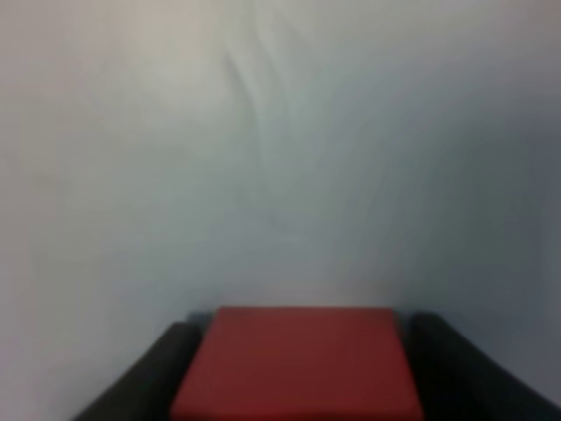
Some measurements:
how far to the red cube at (x=298, y=355) from the fingertips
Give it in cm.
Answer:
Straight-line range from the fingertips to the red cube at (x=298, y=355): 1.5 cm.
